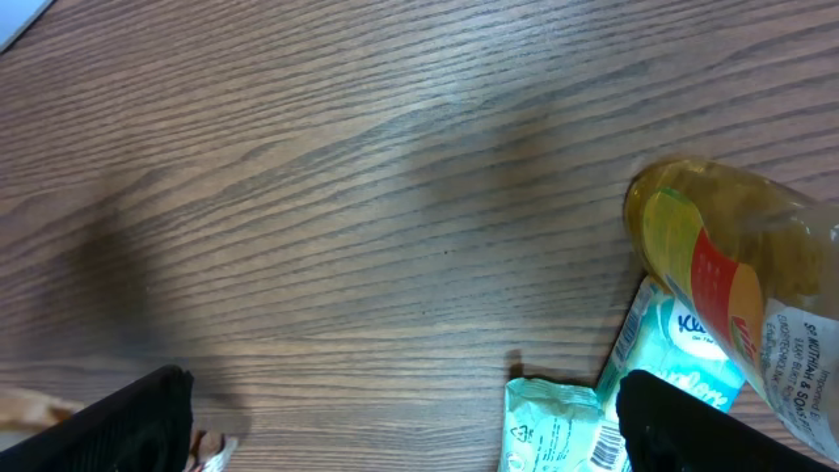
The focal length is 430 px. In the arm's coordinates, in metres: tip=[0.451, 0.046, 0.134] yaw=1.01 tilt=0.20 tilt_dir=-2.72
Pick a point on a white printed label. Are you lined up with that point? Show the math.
White printed label: at (800, 353)
Going straight down, the gripper lands at: (461, 220)
Error right in the image ≈ 0.080 m
Error up in the image ≈ 0.011 m (measured parallel to the ground, though from here the point appears below the landing spot)
Image right, in the arm's axes = (cos(yaw), sin(yaw)) = (cos(1.01), sin(1.01)) = (0.532, 0.847)
Image up, in the arm's axes = (-sin(yaw), cos(yaw)) = (-0.847, 0.532)
Move = error right × image right + error up × image up = 0.080 × (0.532, 0.847) + 0.011 × (-0.847, 0.532) = (0.033, 0.074) m
Goal = tip + move = (0.451, 0.046) + (0.033, 0.074) = (0.484, 0.120) m
Length of the move = √(0.033² + 0.074²) = 0.081 m
Lined up (within 0.02 m)? 0.081 ≥ 0.02, so no
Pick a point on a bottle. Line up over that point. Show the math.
Bottle: at (736, 237)
Going straight down, the gripper lands at: (461, 220)
Error right in the image ≈ 0.083 m
Error up in the image ≈ 0.026 m (measured parallel to the ground, though from here the point appears below the landing spot)
Image right, in the arm's axes = (cos(yaw), sin(yaw)) = (cos(1.01), sin(1.01)) = (0.532, 0.847)
Image up, in the arm's axes = (-sin(yaw), cos(yaw)) = (-0.847, 0.532)
Move = error right × image right + error up × image up = 0.083 × (0.532, 0.847) + 0.026 × (-0.847, 0.532) = (0.022, 0.084) m
Goal = tip + move = (0.451, 0.046) + (0.022, 0.084) = (0.473, 0.130) m
Length of the move = √(0.022² + 0.084²) = 0.087 m
Lined up before moving (within 0.02 m)? 0.087 ≥ 0.02, so no
